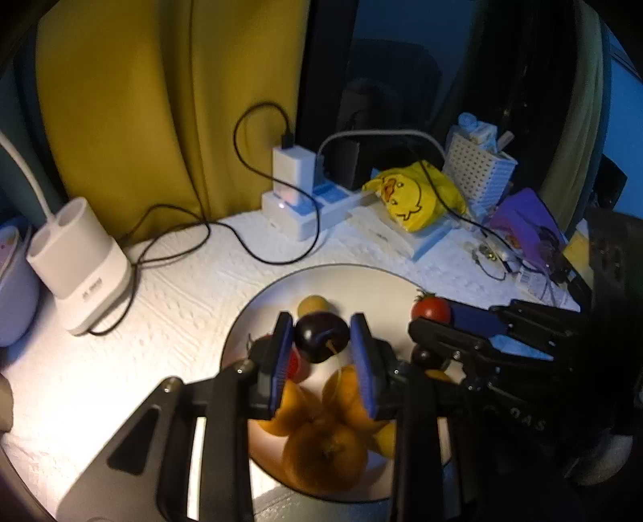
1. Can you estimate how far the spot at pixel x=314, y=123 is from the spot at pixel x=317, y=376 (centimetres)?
about 30.1 centimetres
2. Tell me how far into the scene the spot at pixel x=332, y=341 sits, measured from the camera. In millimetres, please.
about 115 millimetres
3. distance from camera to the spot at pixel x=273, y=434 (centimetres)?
about 11.0 centimetres
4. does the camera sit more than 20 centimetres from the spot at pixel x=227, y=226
yep
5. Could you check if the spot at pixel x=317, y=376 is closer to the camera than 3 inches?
nope
